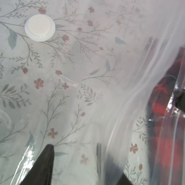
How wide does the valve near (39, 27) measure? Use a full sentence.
To grasp the valve near (39, 27), the gripper must open about 0.057 m.
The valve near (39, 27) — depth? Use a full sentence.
The range from the camera to the valve near (39, 27) is 0.220 m.
